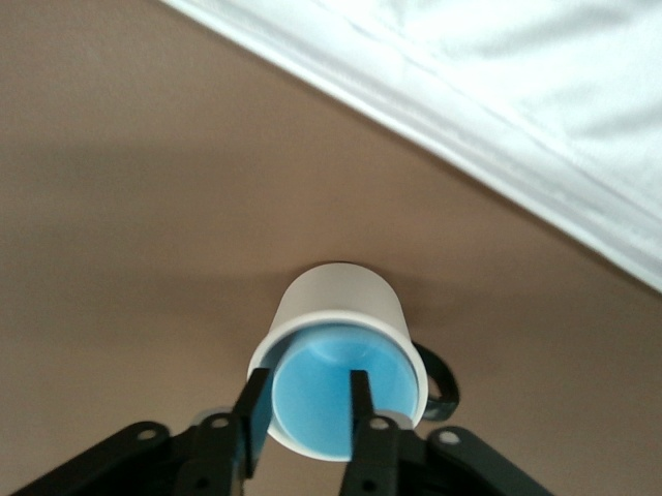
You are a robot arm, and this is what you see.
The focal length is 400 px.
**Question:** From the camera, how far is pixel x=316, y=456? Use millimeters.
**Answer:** 210 mm

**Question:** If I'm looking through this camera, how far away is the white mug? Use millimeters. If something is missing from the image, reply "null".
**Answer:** 221 mm

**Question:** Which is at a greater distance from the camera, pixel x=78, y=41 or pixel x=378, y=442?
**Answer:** Pixel x=78, y=41

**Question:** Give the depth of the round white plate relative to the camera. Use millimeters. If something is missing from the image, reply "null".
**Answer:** null

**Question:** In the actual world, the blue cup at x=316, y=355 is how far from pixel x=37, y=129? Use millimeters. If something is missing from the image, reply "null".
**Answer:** 232 mm

